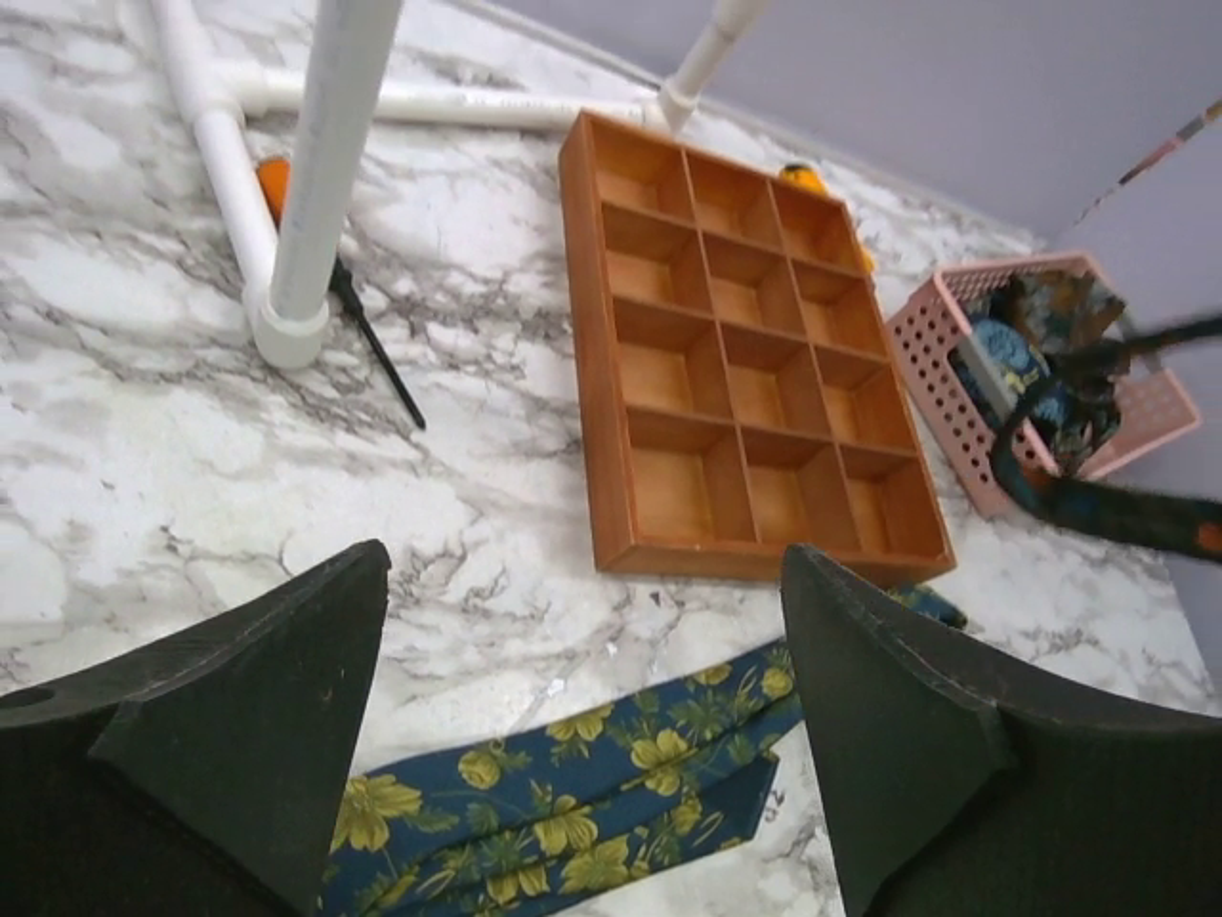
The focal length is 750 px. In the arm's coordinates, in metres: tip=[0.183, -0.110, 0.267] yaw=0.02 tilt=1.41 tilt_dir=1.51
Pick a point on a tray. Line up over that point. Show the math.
Tray: pixel (749, 430)
Where the gripper would land: (366, 751)
Offset right in the image ≈ 0.207 m
Offset up in the image ≈ 0.209 m
Image right, in the arm's axes = (cos(yaw), sin(yaw)) = (cos(0.02), sin(0.02)) = (1.000, 0.020)
Image up, in the arm's axes = (-sin(yaw), cos(yaw)) = (-0.020, 1.000)
Move = offset right × image right + offset up × image up = 0.207 × (1.000, 0.020) + 0.209 × (-0.020, 1.000) = (0.203, 0.213) m
Target = tip + move = (0.183, -0.110) + (0.203, 0.213) = (0.386, 0.103) m
Distance to move = √(0.203² + 0.213²) = 0.294 m
Lined up before the move (within 0.02 m)? 0.294 ≥ 0.02, so no
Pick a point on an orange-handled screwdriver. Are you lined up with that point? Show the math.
Orange-handled screwdriver: pixel (273, 170)
Where the gripper would land: (366, 751)
Offset right in the image ≈ -0.109 m
Offset up in the image ≈ 0.313 m
Image right, in the arm's axes = (cos(yaw), sin(yaw)) = (cos(0.02), sin(0.02)) = (1.000, 0.020)
Image up, in the arm's axes = (-sin(yaw), cos(yaw)) = (-0.020, 1.000)
Move = offset right × image right + offset up × image up = -0.109 × (1.000, 0.020) + 0.313 × (-0.020, 1.000) = (-0.115, 0.311) m
Target = tip + move = (0.183, -0.110) + (-0.115, 0.311) = (0.068, 0.201) m
Distance to move = √((-0.115)² + 0.311²) = 0.332 m
Lined up (within 0.02 m)? 0.332 ≥ 0.02, so no
